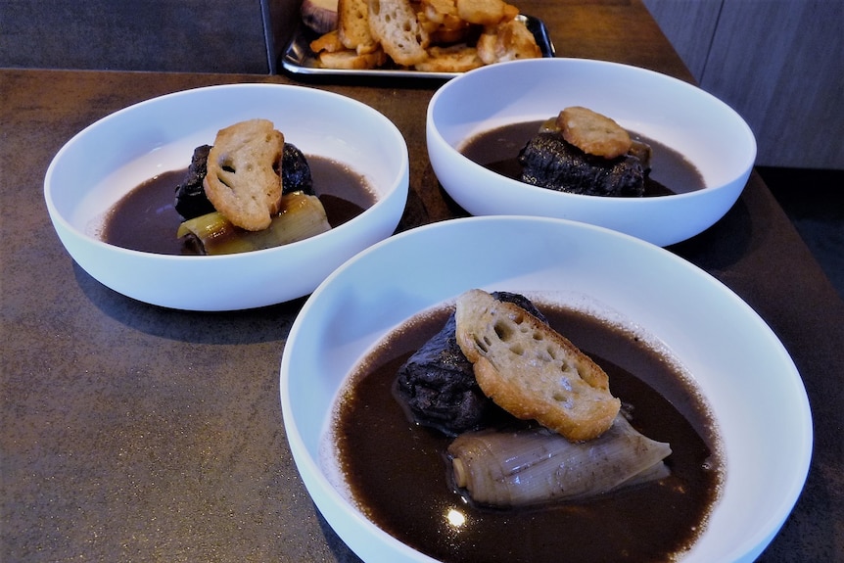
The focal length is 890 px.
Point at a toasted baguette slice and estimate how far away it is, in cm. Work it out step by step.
Position in the image: (533, 368)
Opposite edges: (458, 307), (607, 429)
Apparent size = sqrt((607 - 458)^2 + (429 - 307)^2) = 193 px
Physical size ≈ 8.0 cm
Distance = focal length * physical size / apparent size = 890 * 8.0 / 193 = 36.9 cm
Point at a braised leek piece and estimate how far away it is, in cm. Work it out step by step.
Position in the image: (552, 464)
Opposite edges: (452, 470), (670, 452)
Apparent size = sqrt((670 - 452)^2 + (470 - 452)^2) = 219 px
Physical size ≈ 8.6 cm
Distance = focal length * physical size / apparent size = 890 * 8.6 / 219 = 34.9 cm
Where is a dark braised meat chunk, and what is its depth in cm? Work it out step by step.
Position in the image: (447, 382)
Opposite edges: (420, 423), (506, 292)
Apparent size = sqrt((506 - 420)^2 + (423 - 292)^2) = 157 px
Physical size ≈ 6.6 cm
Distance = focal length * physical size / apparent size = 890 * 6.6 / 157 = 37.4 cm
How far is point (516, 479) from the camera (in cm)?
34.7
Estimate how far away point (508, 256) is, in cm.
45.4
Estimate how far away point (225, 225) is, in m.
0.449
